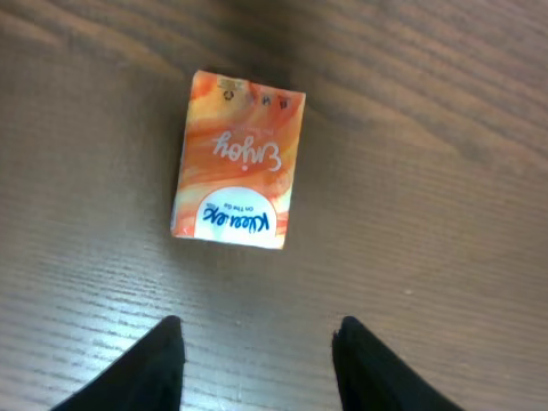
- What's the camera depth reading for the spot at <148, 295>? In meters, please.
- 0.185 m
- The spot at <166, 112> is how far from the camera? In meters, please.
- 0.186 m
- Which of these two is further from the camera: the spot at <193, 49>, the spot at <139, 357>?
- The spot at <193, 49>
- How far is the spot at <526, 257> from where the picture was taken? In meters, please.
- 0.234 m
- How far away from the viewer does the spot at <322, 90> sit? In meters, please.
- 0.204 m
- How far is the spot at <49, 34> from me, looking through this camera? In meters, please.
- 0.174 m
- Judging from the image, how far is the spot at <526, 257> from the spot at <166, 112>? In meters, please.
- 0.230 m
